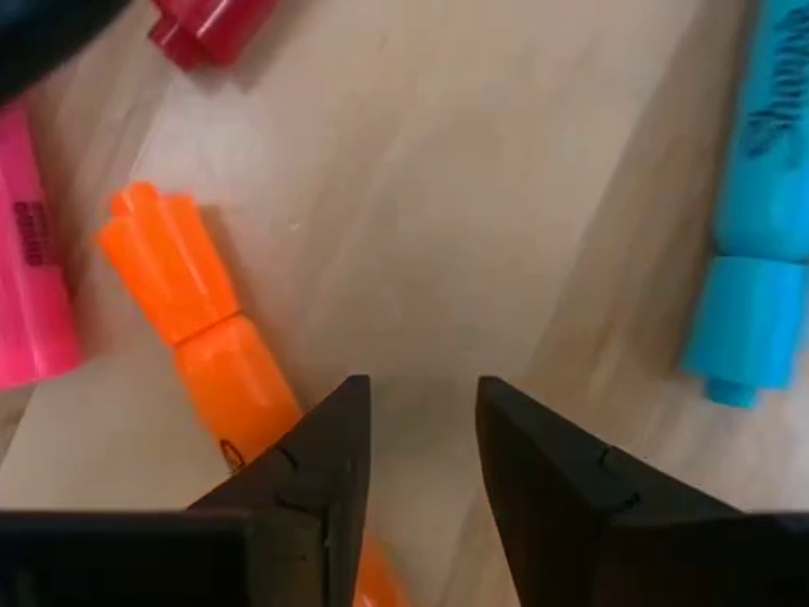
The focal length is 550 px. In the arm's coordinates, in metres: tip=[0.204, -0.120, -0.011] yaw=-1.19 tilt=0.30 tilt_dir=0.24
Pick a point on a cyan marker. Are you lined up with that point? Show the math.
Cyan marker: pixel (771, 201)
Where the gripper would land: (426, 399)
Offset right in the picture ≈ 0.062 m
Offset up in the picture ≈ 0.040 m
Picture right, in the arm's axes = (cos(yaw), sin(yaw)) = (cos(-1.19), sin(-1.19)) = (0.372, -0.928)
Picture up, in the arm's axes = (-sin(yaw), cos(yaw)) = (0.928, 0.372)
Move = offset right × picture right + offset up × picture up = 0.062 × (0.372, -0.928) + 0.040 × (0.928, 0.372) = (0.060, -0.043) m
New position = tip + move = (0.204, -0.120) + (0.060, -0.043) = (0.264, -0.163) m
Length of the move = √(0.060² + (-0.043)²) = 0.074 m
Lined up (within 0.02 m)? 0.074 ≥ 0.02, so no
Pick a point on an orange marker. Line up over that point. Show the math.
Orange marker: pixel (199, 329)
Where the gripper would land: (426, 399)
Offset right in the picture ≈ -0.043 m
Offset up in the picture ≈ 0.016 m
Picture right, in the arm's axes = (cos(yaw), sin(yaw)) = (cos(-1.19), sin(-1.19)) = (0.372, -0.928)
Picture up, in the arm's axes = (-sin(yaw), cos(yaw)) = (0.928, 0.372)
Move = offset right × picture right + offset up × picture up = -0.043 × (0.372, -0.928) + 0.016 × (0.928, 0.372) = (-0.001, 0.046) m
New position = tip + move = (0.204, -0.120) + (-0.001, 0.046) = (0.203, -0.074) m
Length of the move = √((-0.001)² + 0.046²) = 0.046 m
Lined up before moving (within 0.02 m)? 0.046 ≥ 0.02, so no
